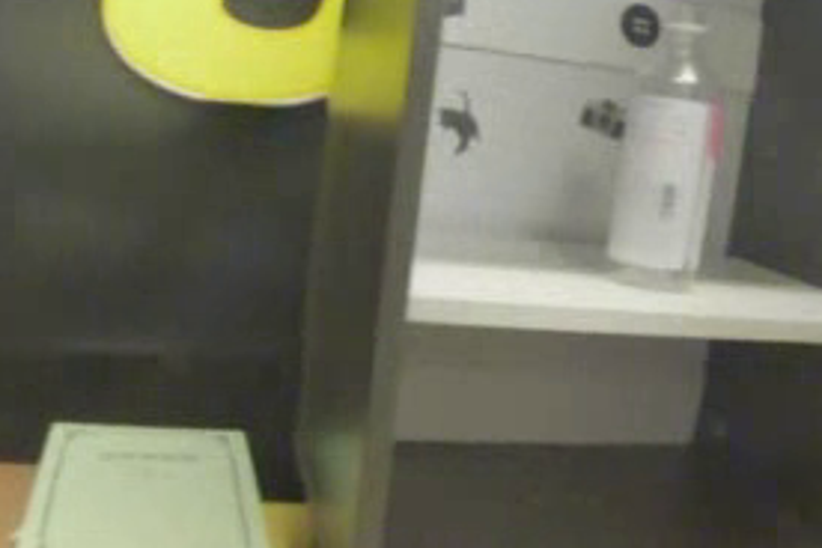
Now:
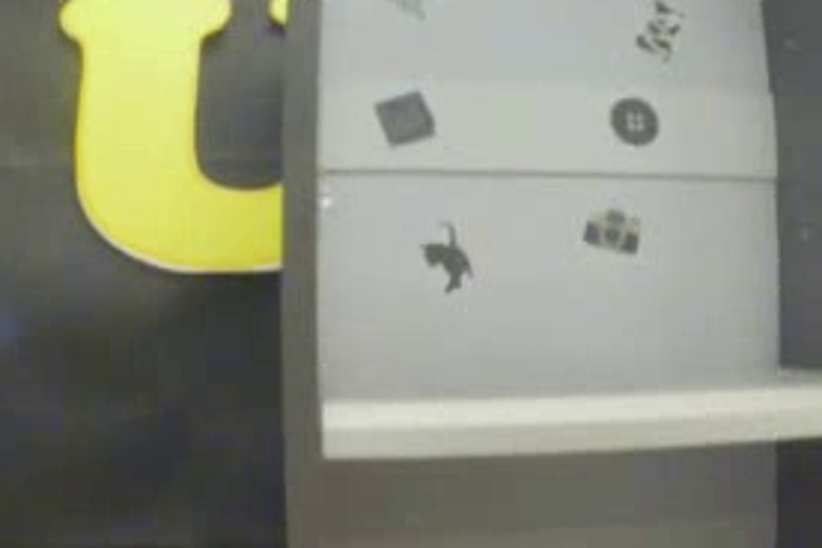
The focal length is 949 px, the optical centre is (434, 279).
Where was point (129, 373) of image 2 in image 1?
[134, 197]
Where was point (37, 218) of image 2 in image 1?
[58, 37]
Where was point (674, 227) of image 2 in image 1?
[657, 122]
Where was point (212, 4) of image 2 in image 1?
out of view
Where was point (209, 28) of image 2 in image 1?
out of view
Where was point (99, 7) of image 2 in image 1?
out of view
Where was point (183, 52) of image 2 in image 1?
out of view
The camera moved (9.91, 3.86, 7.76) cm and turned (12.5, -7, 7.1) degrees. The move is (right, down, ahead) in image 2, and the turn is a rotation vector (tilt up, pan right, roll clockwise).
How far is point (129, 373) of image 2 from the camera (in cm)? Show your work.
In image 1: (134, 197)
Lens distortion: too large to triangulate
Depth: about 82.5 cm
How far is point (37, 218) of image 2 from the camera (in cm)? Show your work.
In image 1: (58, 37)
Lens distortion: too large to triangulate
Depth: about 82.2 cm
